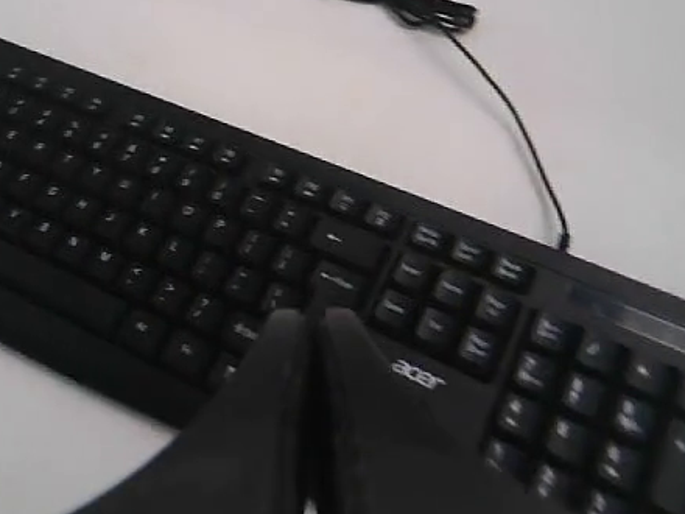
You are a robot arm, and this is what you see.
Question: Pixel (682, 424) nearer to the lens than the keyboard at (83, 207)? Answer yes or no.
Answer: Yes

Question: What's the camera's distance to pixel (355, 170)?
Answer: Pixel (355, 170) sits about 0.403 m away.

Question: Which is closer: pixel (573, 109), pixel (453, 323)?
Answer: Pixel (453, 323), by the look of it.

